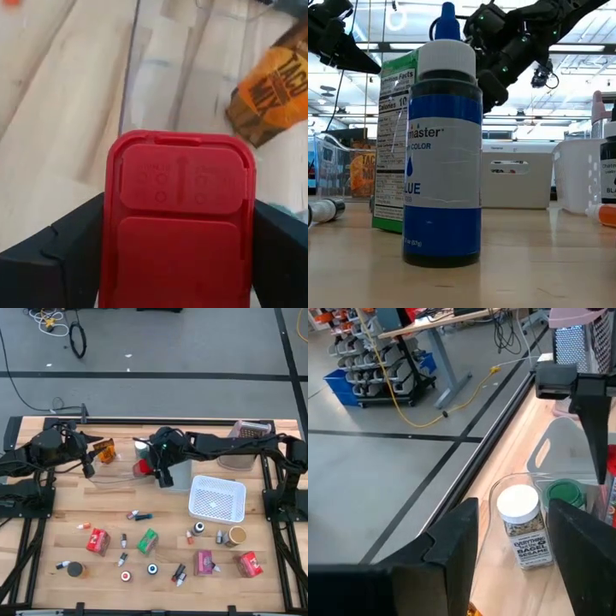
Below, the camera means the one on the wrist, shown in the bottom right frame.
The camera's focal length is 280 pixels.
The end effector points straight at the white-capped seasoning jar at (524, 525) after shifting 1.0 inches right and 4.1 inches down.
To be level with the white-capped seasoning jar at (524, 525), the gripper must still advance 6.0 inches.
